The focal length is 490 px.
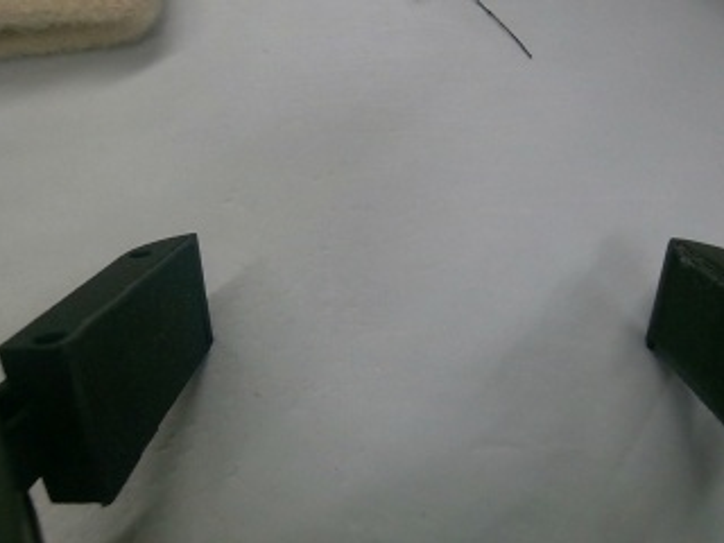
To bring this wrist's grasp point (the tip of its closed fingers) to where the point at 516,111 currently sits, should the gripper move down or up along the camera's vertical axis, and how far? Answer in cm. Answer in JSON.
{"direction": "up", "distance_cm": 4.3}

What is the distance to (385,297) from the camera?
0.337ft

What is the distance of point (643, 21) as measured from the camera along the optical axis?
0.134 meters

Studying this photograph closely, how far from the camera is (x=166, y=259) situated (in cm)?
7.9

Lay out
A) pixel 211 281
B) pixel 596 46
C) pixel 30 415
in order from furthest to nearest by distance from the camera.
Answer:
pixel 596 46
pixel 211 281
pixel 30 415

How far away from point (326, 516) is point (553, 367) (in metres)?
0.051

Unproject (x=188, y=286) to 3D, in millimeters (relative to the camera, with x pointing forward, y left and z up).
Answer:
(85, 29, -2)

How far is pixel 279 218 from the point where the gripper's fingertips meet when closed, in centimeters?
3.9

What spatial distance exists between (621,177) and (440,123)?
0.046m

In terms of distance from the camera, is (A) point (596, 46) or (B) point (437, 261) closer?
(B) point (437, 261)

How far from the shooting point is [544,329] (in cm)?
9.8

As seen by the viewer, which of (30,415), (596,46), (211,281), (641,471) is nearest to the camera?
(30,415)

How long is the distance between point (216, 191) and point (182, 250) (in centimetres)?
3.7

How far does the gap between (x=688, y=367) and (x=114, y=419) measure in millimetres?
87

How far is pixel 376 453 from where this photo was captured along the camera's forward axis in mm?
90

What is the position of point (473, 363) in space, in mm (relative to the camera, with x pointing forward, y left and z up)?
(96, -22, -18)

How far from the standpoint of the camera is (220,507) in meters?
0.088

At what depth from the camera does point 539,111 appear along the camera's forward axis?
0.399ft

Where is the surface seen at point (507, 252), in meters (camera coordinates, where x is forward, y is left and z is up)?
(0.106, -0.032, 0.004)

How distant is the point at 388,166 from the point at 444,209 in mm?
17

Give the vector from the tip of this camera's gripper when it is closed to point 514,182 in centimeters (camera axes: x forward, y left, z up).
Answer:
(0.3, -1.8, 2.3)

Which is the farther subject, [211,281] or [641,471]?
[211,281]

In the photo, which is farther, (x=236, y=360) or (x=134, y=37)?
(x=134, y=37)

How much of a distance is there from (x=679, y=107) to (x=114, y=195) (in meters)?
0.141

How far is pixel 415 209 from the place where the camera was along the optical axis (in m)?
0.111

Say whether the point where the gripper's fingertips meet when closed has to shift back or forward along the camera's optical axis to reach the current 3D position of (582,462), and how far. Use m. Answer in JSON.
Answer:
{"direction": "back", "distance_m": 0.023}

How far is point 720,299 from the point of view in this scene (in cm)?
6.6
